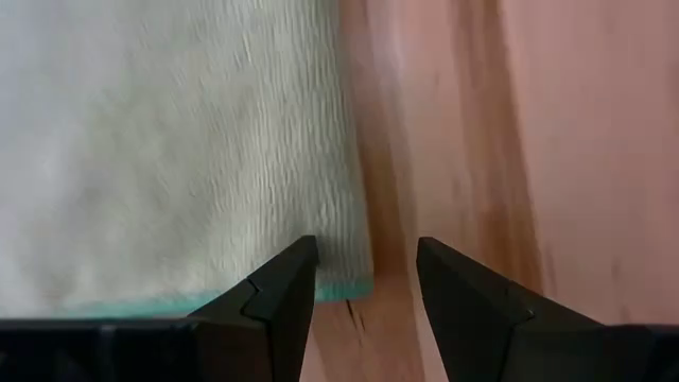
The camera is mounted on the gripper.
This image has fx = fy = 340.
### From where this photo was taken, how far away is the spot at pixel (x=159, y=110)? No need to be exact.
5 inches

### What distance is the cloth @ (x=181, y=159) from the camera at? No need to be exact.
5 inches

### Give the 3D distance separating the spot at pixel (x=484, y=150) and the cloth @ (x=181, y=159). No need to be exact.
4 inches

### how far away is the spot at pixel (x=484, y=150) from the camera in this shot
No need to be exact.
5 inches

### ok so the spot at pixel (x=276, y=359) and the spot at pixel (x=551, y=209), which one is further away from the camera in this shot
The spot at pixel (x=551, y=209)

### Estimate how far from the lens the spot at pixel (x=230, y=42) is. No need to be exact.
5 inches

